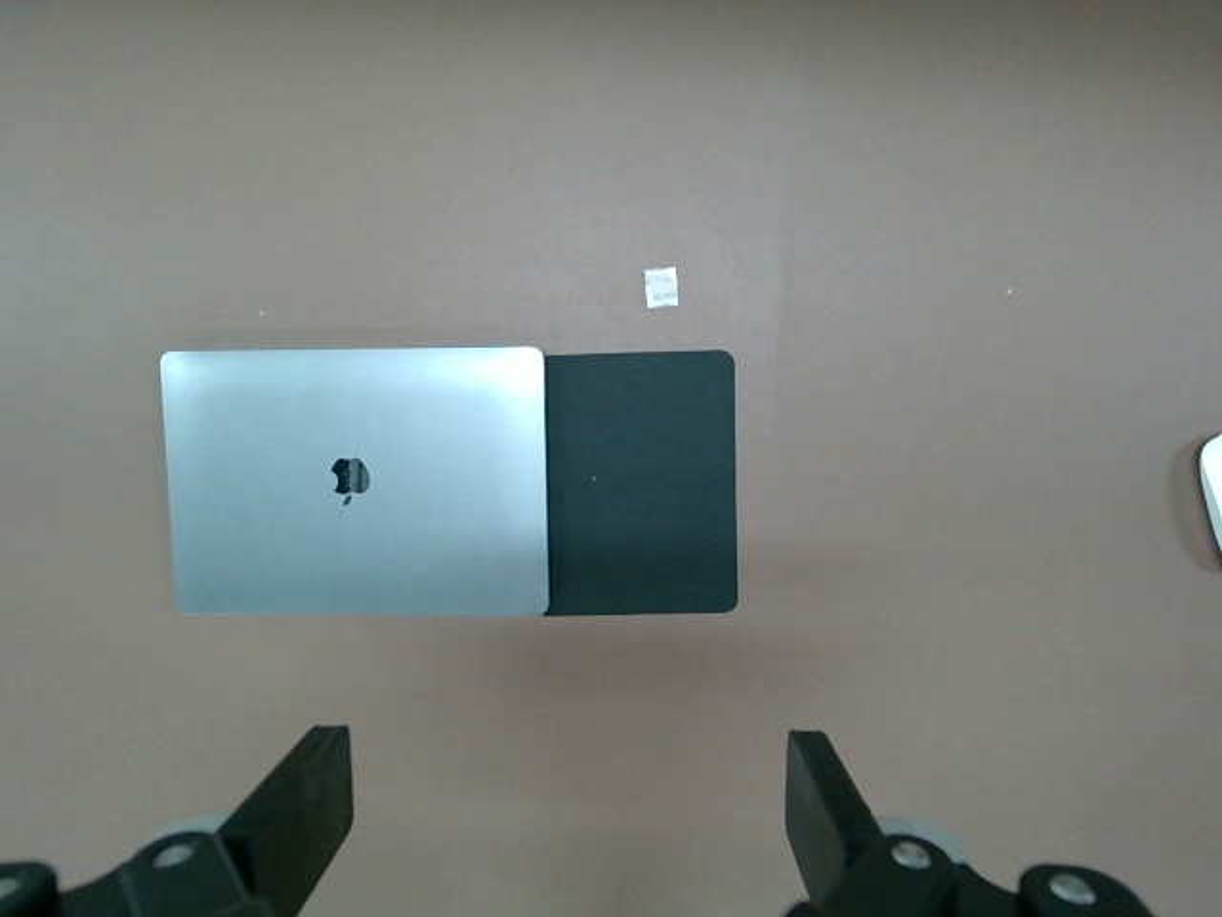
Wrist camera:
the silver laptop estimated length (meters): 0.300
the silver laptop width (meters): 0.206
